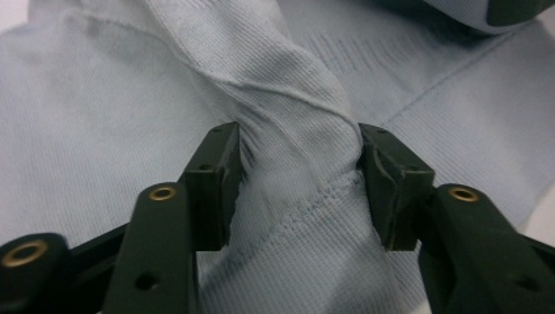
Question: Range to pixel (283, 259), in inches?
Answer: 3.3 inches

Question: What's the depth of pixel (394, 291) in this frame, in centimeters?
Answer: 8.4 centimeters

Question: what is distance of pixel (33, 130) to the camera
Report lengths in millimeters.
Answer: 136 millimeters

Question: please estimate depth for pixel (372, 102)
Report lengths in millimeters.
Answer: 126 millimeters

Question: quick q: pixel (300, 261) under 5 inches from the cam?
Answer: yes

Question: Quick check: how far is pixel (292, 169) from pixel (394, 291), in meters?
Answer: 0.048 meters

